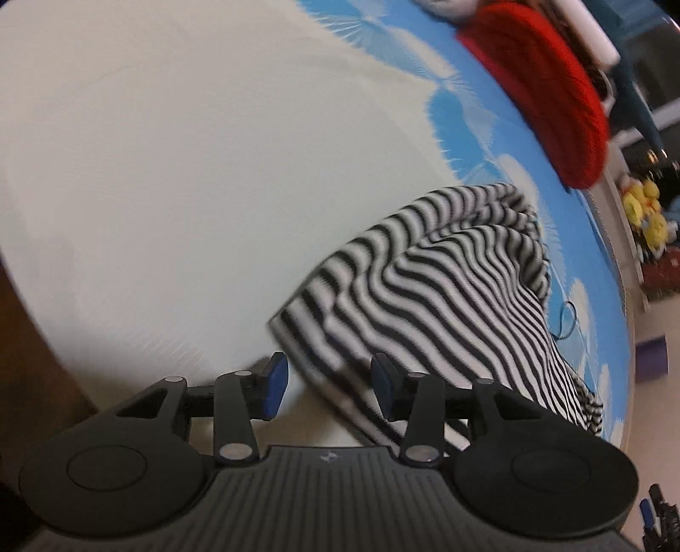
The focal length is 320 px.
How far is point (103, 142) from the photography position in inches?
6.29

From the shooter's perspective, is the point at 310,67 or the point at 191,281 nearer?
the point at 191,281

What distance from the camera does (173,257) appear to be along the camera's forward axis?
0.18 m

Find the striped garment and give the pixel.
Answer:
[446, 289]

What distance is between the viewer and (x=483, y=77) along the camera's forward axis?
0.61 m

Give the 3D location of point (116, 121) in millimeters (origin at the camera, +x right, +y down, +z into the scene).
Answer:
(-159, -118, 168)

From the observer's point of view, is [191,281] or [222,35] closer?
[191,281]

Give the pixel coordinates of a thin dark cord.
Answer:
(568, 319)

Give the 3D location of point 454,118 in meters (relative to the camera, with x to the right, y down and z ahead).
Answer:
(0.188, -0.259, 0.421)

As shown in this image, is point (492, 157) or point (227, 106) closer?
point (227, 106)

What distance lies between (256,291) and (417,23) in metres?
0.72

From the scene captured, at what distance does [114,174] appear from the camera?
163 millimetres

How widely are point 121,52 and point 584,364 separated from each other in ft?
2.92

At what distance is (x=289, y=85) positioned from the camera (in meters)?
0.26

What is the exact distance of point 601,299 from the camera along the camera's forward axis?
711mm

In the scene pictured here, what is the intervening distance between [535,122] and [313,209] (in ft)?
2.65

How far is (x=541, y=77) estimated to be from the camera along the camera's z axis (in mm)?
547

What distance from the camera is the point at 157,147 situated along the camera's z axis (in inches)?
7.22

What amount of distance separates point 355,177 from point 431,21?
0.71 m

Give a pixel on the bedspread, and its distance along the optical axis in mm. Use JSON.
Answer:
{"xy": [148, 169], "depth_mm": 177}
